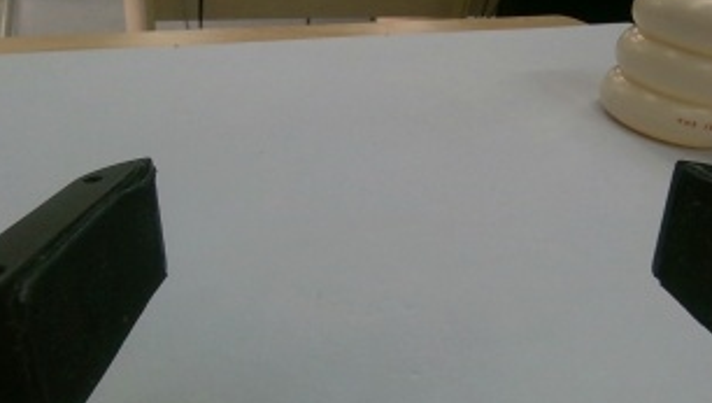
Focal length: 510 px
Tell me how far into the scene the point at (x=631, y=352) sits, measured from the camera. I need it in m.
about 0.198 m
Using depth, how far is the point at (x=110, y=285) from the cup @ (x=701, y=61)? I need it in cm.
about 37.8 cm
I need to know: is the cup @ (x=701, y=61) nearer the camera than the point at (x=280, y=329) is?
no
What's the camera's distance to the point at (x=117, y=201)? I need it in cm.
about 7.8 cm
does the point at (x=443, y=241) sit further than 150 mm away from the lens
yes
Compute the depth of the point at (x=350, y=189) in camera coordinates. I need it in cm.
about 26.4 cm
